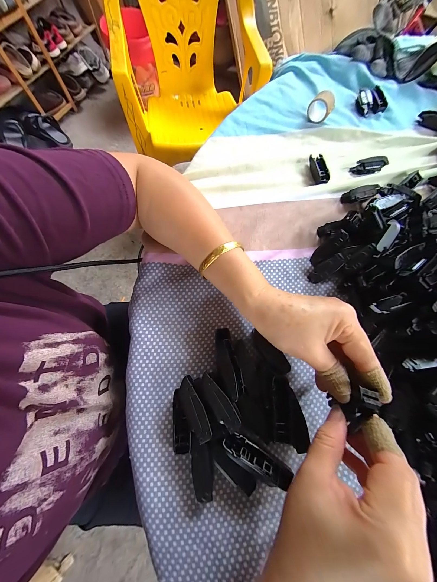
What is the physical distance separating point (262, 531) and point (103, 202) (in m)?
0.33

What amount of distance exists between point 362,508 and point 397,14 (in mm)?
2226

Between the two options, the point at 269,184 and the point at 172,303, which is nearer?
the point at 172,303

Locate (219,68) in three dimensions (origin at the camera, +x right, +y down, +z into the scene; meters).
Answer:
(0.009, -1.705, 1.594)

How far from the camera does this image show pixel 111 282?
1.09 m

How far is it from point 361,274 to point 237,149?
0.25 meters

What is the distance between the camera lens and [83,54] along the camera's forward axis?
147.4 centimetres

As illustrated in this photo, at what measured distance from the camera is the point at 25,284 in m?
0.18

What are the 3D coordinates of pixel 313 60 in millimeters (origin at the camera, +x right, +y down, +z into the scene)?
(176, -426, 384)

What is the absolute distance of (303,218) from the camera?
279 millimetres

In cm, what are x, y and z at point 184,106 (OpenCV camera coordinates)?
(-16.8, -91.5, 102.8)

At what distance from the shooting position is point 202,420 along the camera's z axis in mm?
182

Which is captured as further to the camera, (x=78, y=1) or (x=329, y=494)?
(x=78, y=1)

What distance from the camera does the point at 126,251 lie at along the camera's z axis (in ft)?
3.76

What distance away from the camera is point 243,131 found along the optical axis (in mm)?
334

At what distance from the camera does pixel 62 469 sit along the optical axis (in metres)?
0.19

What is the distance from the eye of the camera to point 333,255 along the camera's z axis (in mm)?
245

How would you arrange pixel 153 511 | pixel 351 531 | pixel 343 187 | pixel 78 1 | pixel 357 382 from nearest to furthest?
pixel 351 531 → pixel 357 382 → pixel 153 511 → pixel 343 187 → pixel 78 1

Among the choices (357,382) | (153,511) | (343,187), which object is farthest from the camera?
(343,187)

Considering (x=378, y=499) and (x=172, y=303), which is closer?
(x=378, y=499)

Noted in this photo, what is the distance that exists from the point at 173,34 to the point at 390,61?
3.270 feet

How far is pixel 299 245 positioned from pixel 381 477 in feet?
0.75

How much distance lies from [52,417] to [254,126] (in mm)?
467
